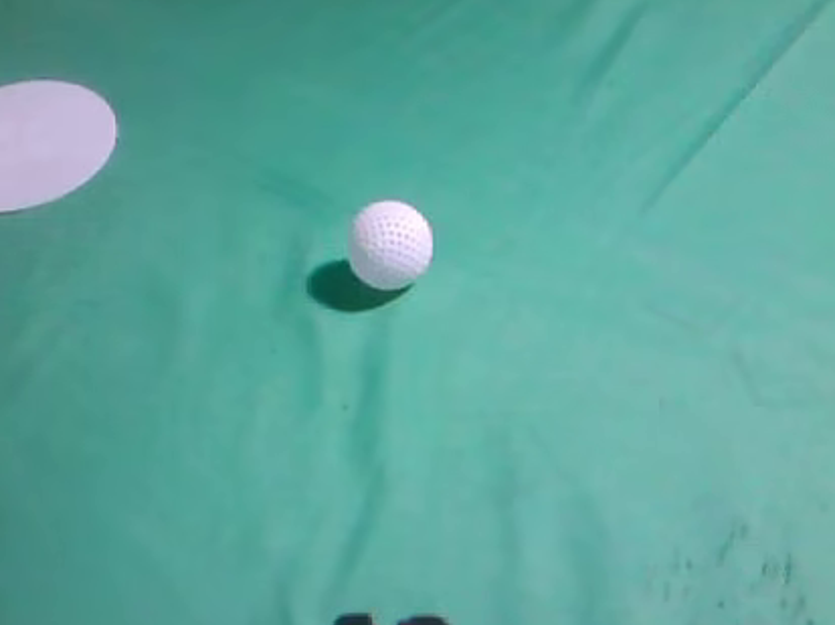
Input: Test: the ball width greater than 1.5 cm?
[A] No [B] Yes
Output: B
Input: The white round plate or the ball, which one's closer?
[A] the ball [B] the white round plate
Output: A
